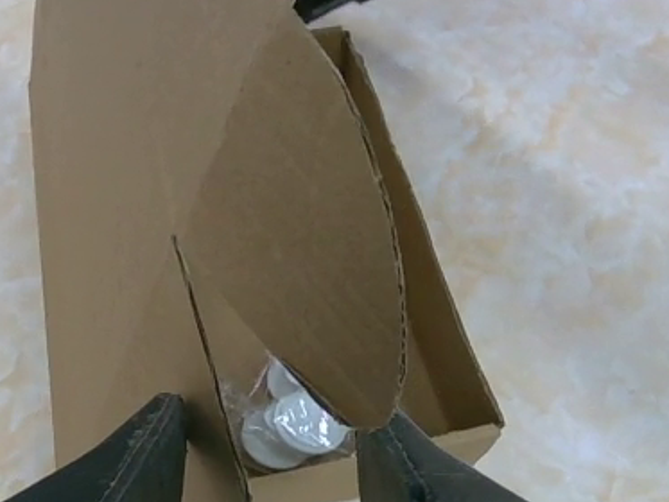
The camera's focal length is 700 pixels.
The point at x=608, y=242 has a depth from the camera of 437mm.
The distance separating the point at x=413, y=246 and the point at x=653, y=363 is roughly 152mm.
As the crow flies, the point at x=126, y=380 to the point at x=386, y=499 is 102mm.
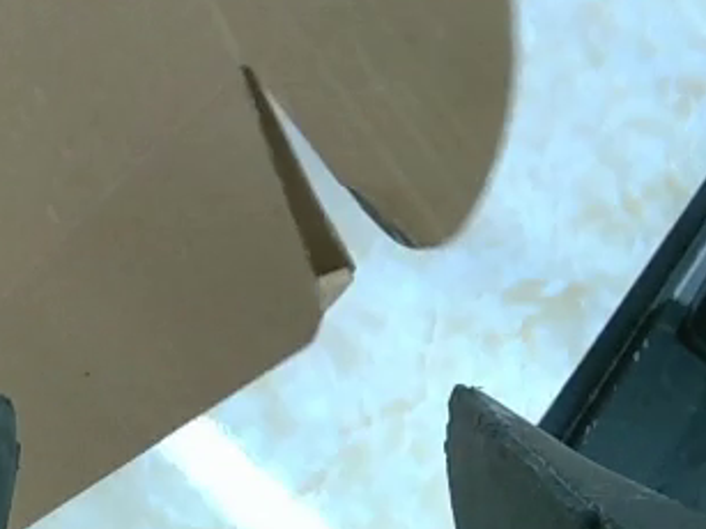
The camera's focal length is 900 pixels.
The point at x=152, y=511 has a depth from the camera of 354mm.
The distance separating the point at x=196, y=514 and the point at x=228, y=392 is roughly 173mm.
As the crow flies, the point at x=77, y=422 to the point at x=426, y=1 is 141mm.
